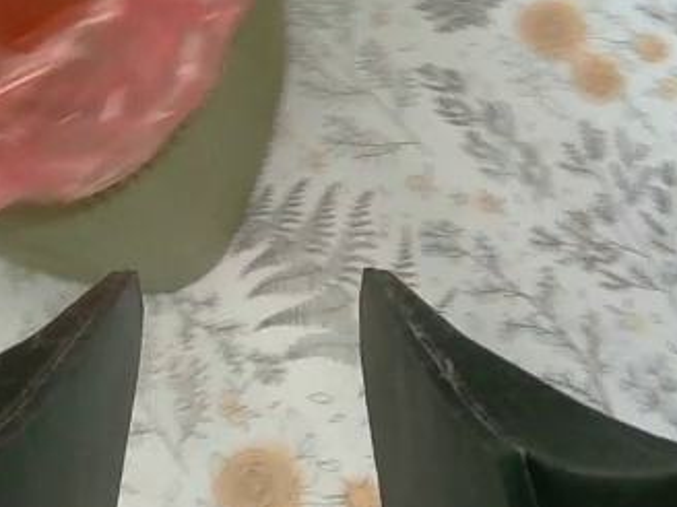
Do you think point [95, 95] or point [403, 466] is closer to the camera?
point [403, 466]
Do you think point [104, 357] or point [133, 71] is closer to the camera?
point [104, 357]
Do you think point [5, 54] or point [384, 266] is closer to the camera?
point [5, 54]
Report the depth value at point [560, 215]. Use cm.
~46 centimeters
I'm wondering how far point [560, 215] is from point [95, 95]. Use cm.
~34 centimeters
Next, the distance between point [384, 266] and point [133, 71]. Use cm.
~30 centimeters
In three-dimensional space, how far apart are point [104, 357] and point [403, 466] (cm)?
~4 centimeters
